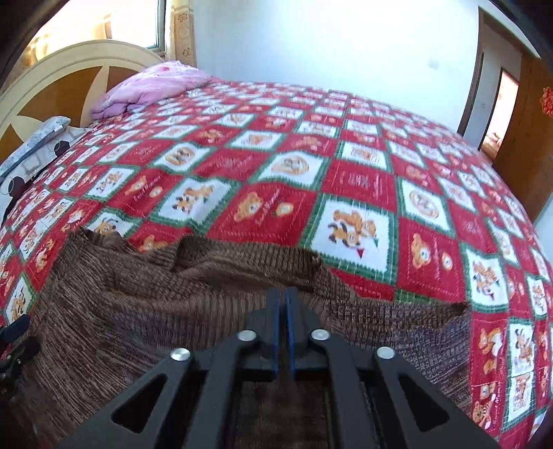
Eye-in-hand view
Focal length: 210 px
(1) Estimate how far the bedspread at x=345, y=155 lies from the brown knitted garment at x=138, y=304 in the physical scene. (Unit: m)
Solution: 0.334 meters
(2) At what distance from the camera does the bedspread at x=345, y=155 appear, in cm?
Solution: 31.0 centimeters
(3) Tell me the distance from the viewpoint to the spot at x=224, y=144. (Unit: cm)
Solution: 33.9 centimeters
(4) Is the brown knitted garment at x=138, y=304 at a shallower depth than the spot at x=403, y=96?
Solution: Yes
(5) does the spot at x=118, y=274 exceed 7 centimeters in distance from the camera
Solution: Yes
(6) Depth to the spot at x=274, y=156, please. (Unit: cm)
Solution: 30.5 centimeters
